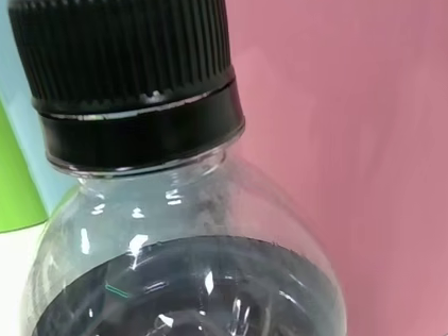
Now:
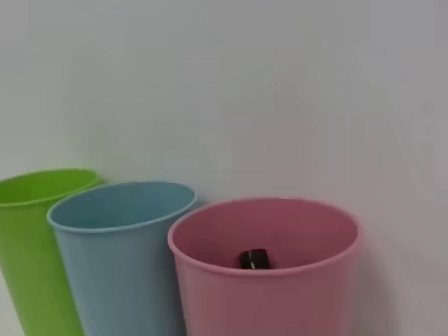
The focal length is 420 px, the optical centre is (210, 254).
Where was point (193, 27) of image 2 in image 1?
out of view
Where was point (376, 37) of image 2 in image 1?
out of view
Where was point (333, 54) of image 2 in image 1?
out of view
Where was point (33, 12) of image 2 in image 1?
out of view
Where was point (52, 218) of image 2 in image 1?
out of view
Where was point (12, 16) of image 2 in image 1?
out of view
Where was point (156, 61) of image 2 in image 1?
out of view
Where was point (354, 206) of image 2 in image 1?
out of view
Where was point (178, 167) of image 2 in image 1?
out of view
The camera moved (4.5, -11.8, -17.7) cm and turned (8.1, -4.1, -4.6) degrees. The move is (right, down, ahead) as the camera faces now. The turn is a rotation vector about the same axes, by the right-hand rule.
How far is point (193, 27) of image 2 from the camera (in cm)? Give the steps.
Same point in image 1: out of view, so can't triangulate
Estimated depth ≈ 42.5 cm
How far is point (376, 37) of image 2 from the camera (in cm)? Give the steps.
Same point in image 1: out of view, so can't triangulate
Estimated depth ≈ 33.6 cm
